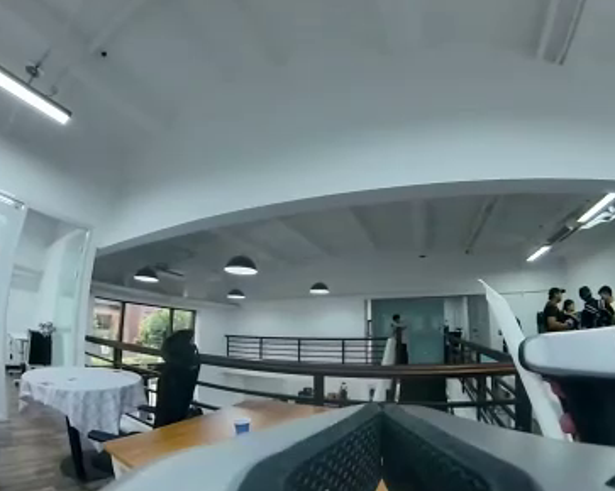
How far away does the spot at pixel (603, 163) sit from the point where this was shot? 1.01 m
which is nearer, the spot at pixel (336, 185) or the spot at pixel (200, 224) the spot at pixel (336, 185)
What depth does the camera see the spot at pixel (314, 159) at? 2.03 m
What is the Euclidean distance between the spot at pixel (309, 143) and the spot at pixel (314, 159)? 0.20 m
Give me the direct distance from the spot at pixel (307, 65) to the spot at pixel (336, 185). 1.61 m
